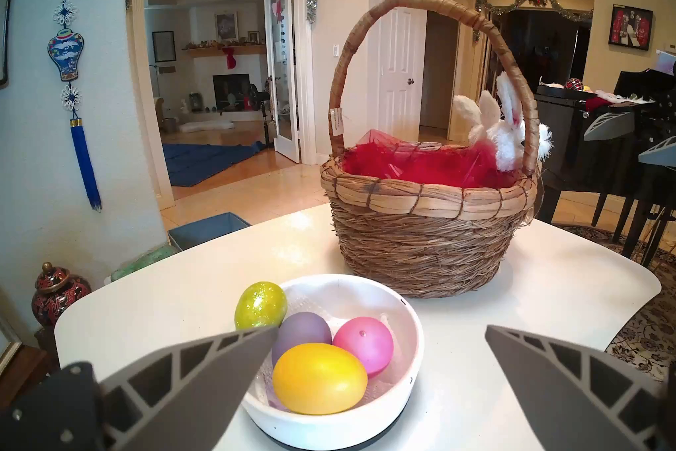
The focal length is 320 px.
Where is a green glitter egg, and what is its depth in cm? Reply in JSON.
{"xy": [260, 304], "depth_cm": 21.3}
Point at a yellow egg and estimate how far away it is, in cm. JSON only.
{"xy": [319, 377], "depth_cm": 16.9}
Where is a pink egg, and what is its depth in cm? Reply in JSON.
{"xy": [363, 345], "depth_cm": 20.0}
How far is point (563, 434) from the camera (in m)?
0.07
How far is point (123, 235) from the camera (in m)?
1.18
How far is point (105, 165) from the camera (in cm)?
107.0
